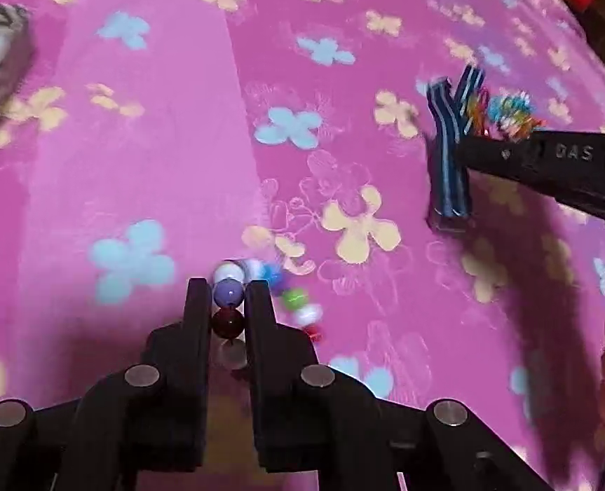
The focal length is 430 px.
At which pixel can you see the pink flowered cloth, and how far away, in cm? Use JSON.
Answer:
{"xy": [160, 85], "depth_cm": 22.9}

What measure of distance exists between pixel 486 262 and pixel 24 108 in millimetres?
283

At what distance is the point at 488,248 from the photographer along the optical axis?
10.07 inches

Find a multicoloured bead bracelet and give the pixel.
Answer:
[230,293]

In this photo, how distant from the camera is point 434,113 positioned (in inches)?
11.69

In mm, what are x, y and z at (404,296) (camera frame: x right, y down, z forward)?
(53, 27, 217)

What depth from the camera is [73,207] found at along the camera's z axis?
0.580 feet

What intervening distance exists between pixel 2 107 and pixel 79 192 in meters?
0.070

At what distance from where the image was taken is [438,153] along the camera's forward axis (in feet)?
0.887

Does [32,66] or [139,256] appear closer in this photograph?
[139,256]

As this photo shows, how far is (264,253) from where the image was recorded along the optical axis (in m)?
0.201

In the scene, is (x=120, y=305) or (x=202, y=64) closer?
(x=120, y=305)

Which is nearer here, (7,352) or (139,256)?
(7,352)

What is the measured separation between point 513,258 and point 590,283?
93mm

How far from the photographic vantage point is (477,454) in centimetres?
6.6

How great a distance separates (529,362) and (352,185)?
15.1cm

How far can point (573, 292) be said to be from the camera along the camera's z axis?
26.8cm

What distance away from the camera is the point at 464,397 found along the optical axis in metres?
0.201

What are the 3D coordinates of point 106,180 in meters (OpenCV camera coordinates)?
(-0.093, -0.030, 0.189)
